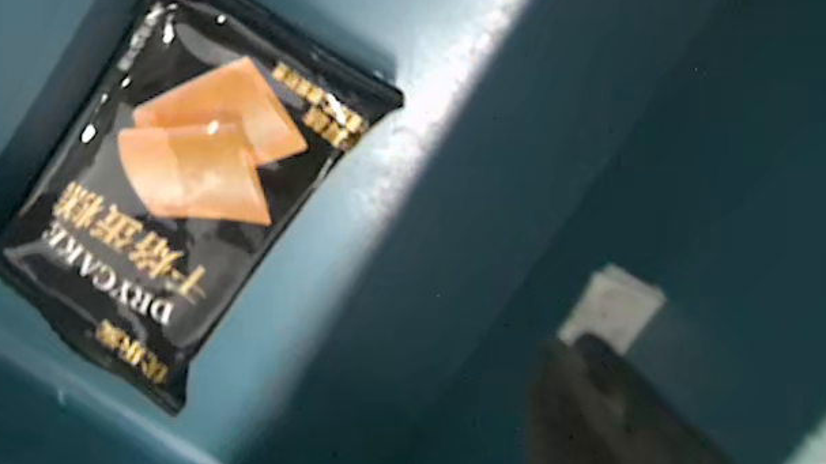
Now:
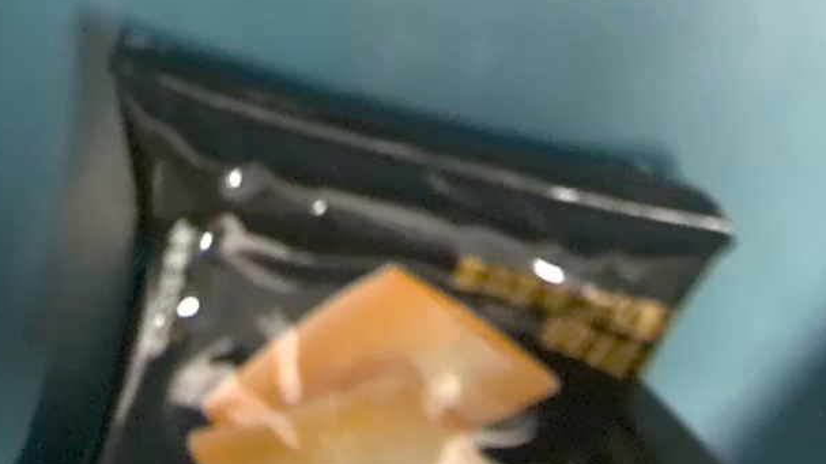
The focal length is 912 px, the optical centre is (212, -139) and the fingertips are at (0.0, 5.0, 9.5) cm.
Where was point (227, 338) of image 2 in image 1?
[152, 85]
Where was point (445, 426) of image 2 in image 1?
[246, 158]
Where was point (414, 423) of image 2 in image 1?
[231, 153]
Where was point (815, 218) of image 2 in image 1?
[425, 105]
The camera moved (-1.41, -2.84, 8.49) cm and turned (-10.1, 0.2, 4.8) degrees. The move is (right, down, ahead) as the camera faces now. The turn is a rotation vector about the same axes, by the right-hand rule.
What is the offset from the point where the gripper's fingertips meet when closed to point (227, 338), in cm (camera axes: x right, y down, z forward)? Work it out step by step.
Match in image 1: (152, 85)
Lens distortion: small
Corrected for the turn = (152, 85) rotated by (10.1, -0.2, -4.8) degrees = (162, -76)
Disparity in y = -76 - 338 = -414 px
Pixels from centre = -76 - (-139) = 63 px
Depth = (focal length * move down - pixels from centre * move ahead) / disparity = (912 * (-2.84) - 63 * 8.49) / (-414) = (-2590.08 - 534.87) / (-414) = -3124.95 / (-414) = 7.5 cm
Right of the camera: about 0.1 cm
Down from the camera: about 3.7 cm
Offset = (right, down, depth) - fingertips = (0.1, 3.7, 7.5) - (0.0, 5.0, 9.5) = (0.1, -1.3, -2.0) cm
Would the fingertips close on that exact spot? no
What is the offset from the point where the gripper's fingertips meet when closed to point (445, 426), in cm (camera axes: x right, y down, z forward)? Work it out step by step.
Match in image 1: (246, 158)
Lens distortion: small
Corrected for the turn = (246, 158) rotated by (10.1, -0.2, -4.8) degrees = (259, -15)
Disparity in y = -15 - 426 = -441 px
Pixels from centre = -15 - (-139) = 124 px
Depth = (focal length * move down - pixels from centre * move ahead) / disparity = (912 * (-2.84) - 124 * 8.49) / (-441) = (-2590.08 - 1052.76) / (-441) = -3642.84 / (-441) = 8.3 cm
Right of the camera: about 2.1 cm
Down from the camera: about 4.8 cm
Offset = (right, down, depth) - fingertips = (2.1, 4.8, 8.3) - (0.0, 5.0, 9.5) = (2.1, -0.2, -1.2) cm
Would the fingertips close on that exact spot? maybe
